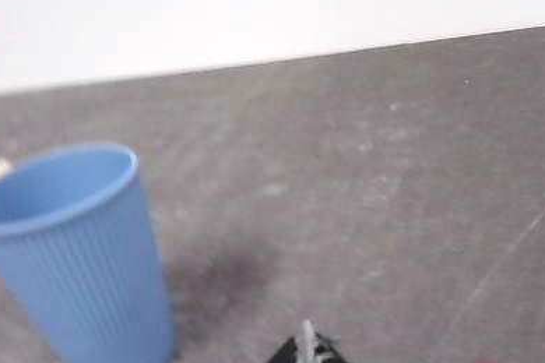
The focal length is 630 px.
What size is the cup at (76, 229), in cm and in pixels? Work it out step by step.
Real size ≈ 12.8 cm
Edges: (28, 158), (166, 361)
Size in pixels = √((166 - 28)² + (361 - 158)²) = 245 px
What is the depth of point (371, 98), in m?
0.610
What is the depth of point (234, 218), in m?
0.461
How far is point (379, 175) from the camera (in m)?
0.475
